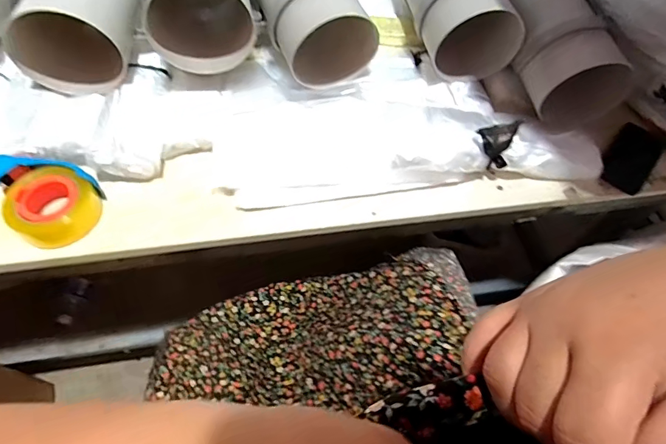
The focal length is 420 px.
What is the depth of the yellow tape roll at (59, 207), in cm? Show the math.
Endpoints: (1, 207), (103, 207)
Actual size ≈ 14.4 cm
Size in the image = 103 − 1 = 102 px
Distance = focal length × actual size / size in the image = 420 × 14.4 / 102 = 59.3 cm
